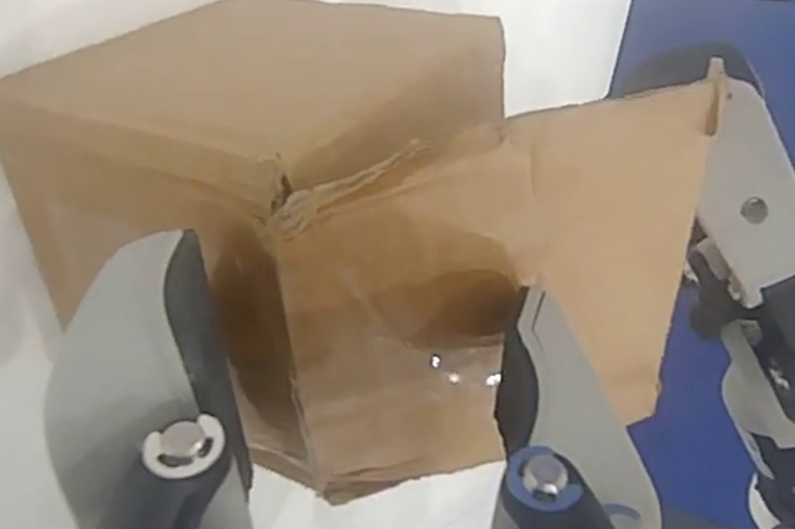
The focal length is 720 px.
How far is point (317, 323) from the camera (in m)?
0.113
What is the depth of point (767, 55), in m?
0.528
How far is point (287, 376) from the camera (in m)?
0.120
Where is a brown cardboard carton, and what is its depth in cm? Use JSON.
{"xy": [360, 195], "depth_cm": 10.5}
